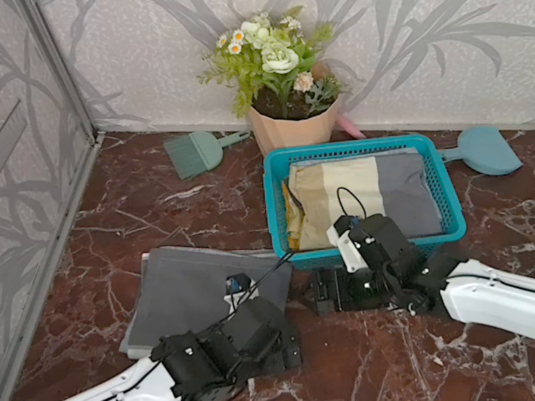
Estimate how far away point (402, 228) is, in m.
0.987
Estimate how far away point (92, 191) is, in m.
1.122
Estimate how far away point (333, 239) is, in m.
0.826
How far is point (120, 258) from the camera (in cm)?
101.3
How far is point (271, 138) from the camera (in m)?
1.046
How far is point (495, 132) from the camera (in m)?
1.226
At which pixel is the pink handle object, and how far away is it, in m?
(343, 120), 1.235 m
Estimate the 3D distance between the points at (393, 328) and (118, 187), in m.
0.656
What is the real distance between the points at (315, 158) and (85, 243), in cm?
49.5
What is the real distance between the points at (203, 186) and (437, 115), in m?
0.582
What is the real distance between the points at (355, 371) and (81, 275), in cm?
54.8
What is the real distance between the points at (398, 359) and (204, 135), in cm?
66.4
